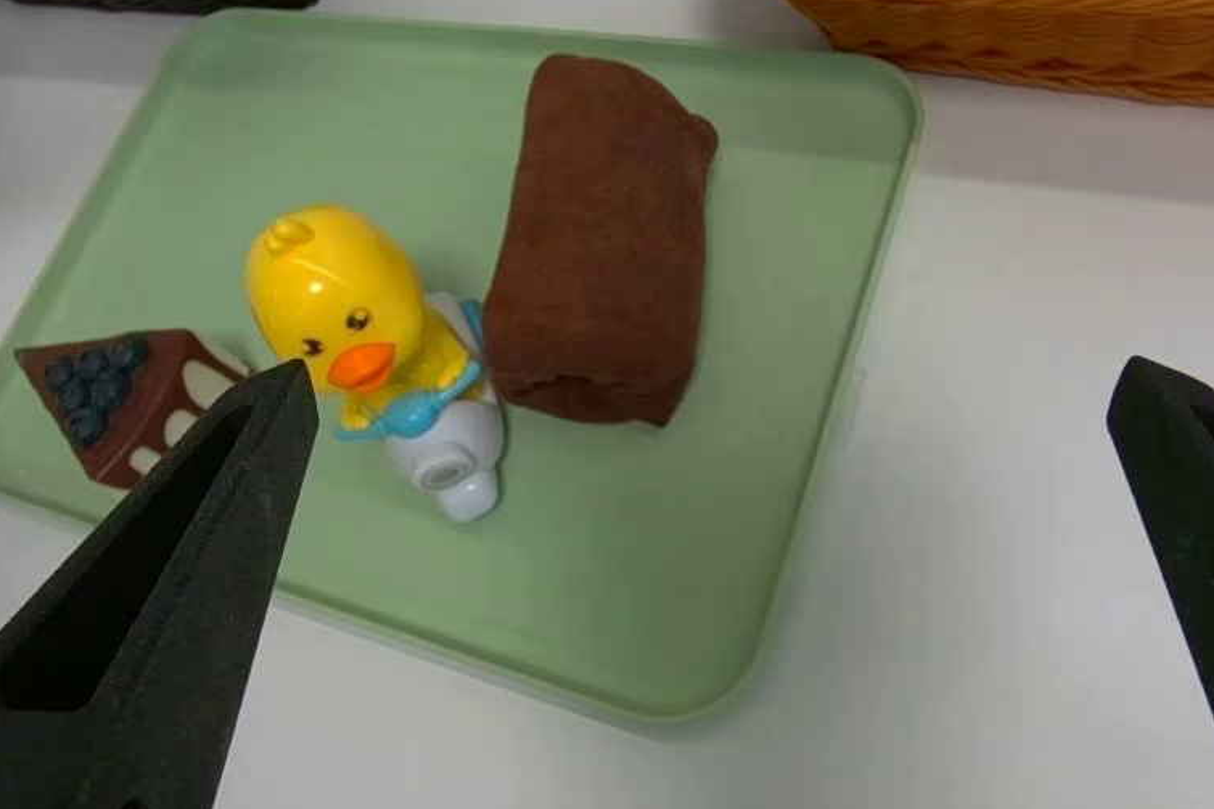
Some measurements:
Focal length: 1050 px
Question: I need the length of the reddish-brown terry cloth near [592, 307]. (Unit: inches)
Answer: 5.0 in

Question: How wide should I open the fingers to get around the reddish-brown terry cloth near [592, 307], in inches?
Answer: 2.8 in

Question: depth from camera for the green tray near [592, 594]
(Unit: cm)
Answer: 36.4 cm

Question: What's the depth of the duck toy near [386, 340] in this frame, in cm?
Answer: 31.8 cm

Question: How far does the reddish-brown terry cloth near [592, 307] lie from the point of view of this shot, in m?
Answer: 0.338 m

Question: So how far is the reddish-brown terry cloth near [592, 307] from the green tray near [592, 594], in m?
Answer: 0.100 m

